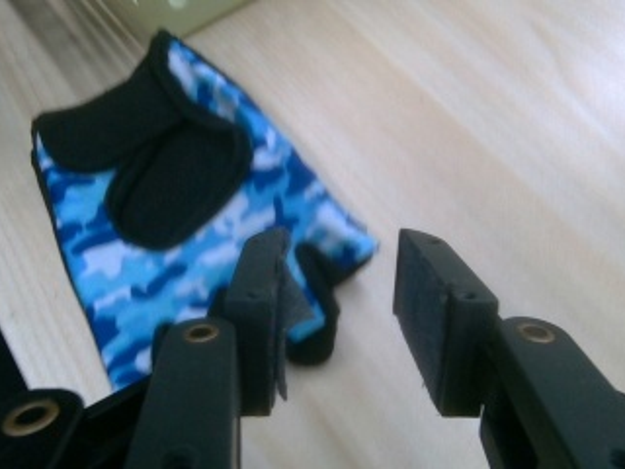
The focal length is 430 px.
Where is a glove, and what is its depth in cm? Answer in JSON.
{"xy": [157, 202], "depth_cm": 14.2}
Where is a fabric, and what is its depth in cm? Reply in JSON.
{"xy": [145, 288], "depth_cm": 13.1}
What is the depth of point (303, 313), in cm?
11.6
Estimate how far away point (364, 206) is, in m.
0.166
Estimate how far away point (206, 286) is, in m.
0.128
